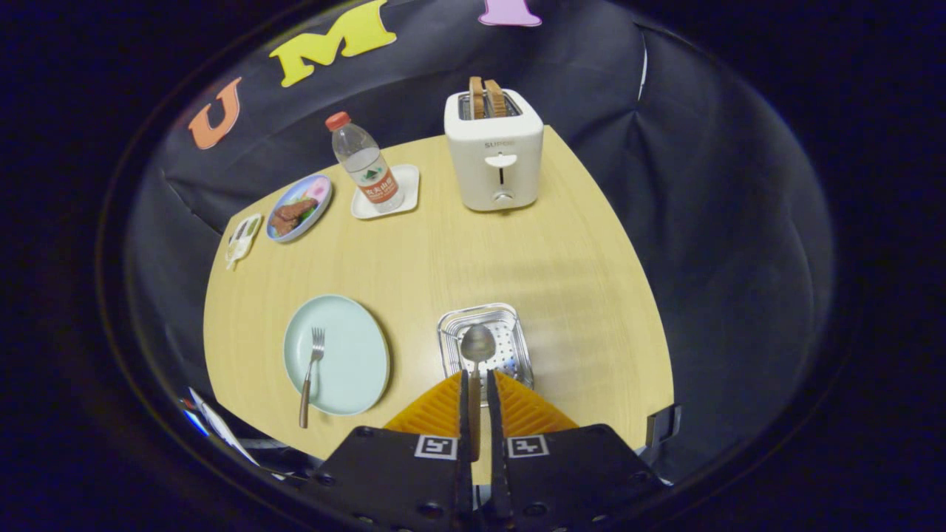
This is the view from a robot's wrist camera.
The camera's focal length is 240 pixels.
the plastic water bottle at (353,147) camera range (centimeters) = 24.6
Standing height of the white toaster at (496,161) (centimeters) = 17.7
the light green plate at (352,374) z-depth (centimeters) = 26.9
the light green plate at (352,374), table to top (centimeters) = 1.8
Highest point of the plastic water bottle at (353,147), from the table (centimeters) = 22.8
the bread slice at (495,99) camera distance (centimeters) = 23.8
